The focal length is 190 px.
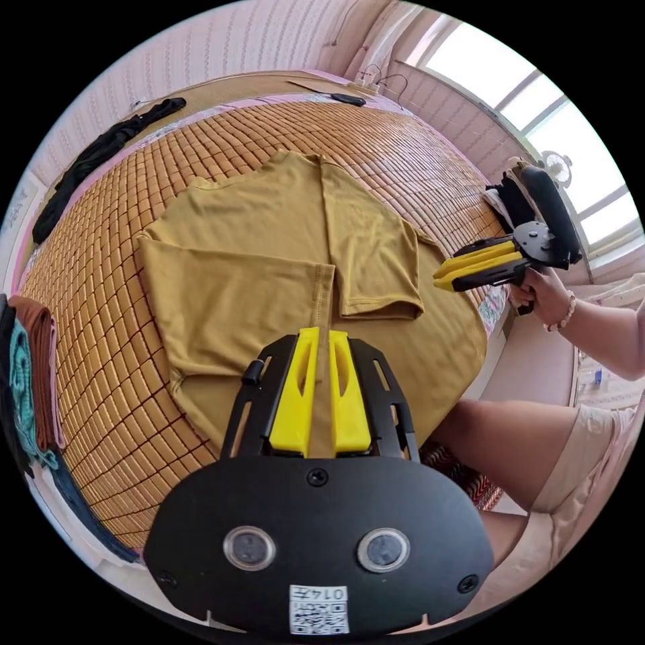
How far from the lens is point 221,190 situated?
267 mm

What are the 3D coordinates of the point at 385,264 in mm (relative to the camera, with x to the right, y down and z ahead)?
(109, -114, 313)

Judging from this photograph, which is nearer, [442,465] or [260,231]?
[260,231]

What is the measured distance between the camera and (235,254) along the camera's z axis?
0.827ft

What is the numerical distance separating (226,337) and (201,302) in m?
0.063

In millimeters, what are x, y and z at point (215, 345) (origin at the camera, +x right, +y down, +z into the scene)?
(-143, 22, 224)

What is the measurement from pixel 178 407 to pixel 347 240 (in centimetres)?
36.5

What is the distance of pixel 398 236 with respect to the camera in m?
0.336

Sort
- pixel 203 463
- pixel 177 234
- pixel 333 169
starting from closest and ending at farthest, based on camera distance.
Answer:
pixel 203 463 → pixel 177 234 → pixel 333 169

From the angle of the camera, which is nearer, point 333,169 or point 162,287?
point 162,287

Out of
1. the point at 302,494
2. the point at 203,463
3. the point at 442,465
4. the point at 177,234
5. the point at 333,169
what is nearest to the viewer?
the point at 302,494

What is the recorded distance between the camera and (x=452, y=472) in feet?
1.266

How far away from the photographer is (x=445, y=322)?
325mm

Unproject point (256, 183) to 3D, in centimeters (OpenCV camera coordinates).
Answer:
(-12.9, -27.8, 28.6)

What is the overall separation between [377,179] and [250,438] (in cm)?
54.1

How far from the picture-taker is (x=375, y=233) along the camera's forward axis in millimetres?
322

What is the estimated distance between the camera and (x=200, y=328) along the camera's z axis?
0.731 ft

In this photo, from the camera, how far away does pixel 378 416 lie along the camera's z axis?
0.069m

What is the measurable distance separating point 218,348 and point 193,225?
0.218m

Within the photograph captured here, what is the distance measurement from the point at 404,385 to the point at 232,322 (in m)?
0.275

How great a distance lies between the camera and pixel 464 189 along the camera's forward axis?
0.502 metres

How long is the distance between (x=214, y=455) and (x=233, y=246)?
0.306 meters

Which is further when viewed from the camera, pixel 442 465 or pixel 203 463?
pixel 442 465
